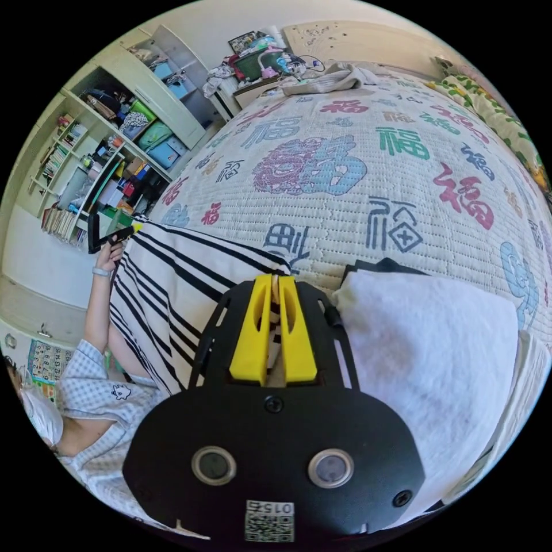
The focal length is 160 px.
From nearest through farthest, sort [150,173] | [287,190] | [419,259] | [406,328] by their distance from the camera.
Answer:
[406,328] → [419,259] → [287,190] → [150,173]

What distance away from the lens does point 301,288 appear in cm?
10.2

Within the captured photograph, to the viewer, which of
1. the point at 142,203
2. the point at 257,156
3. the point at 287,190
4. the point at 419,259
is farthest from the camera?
the point at 142,203

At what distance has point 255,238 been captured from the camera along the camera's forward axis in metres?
0.208

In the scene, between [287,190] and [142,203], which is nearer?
[287,190]

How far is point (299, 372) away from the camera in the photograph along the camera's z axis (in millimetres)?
59

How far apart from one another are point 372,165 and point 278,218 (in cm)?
15.4

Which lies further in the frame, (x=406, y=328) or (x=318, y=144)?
(x=318, y=144)

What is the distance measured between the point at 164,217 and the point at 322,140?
1.354 feet

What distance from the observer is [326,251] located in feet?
0.537

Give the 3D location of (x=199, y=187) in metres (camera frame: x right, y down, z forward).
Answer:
(-0.179, -0.215, 0.319)

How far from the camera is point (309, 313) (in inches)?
3.31

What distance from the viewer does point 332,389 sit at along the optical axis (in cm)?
4.8

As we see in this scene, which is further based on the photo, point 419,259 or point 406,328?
point 419,259

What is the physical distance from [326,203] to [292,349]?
0.565 feet

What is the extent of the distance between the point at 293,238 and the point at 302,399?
165 millimetres

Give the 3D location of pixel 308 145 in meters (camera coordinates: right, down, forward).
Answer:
(0.058, -0.237, 0.224)

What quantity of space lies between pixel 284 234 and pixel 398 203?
142 millimetres

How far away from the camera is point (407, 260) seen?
0.125 meters

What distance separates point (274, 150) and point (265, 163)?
0.040m

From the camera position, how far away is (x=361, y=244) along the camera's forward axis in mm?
148

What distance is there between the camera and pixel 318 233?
0.173m

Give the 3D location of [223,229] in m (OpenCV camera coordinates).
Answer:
(-0.082, -0.079, 0.239)
